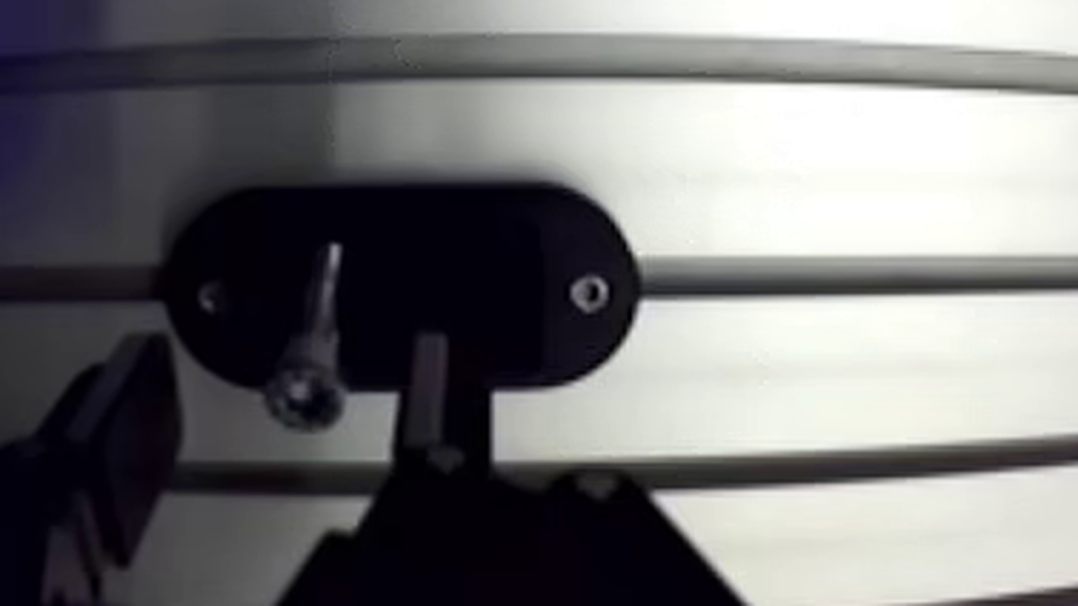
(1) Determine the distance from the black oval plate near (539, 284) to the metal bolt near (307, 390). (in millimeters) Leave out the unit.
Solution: 58
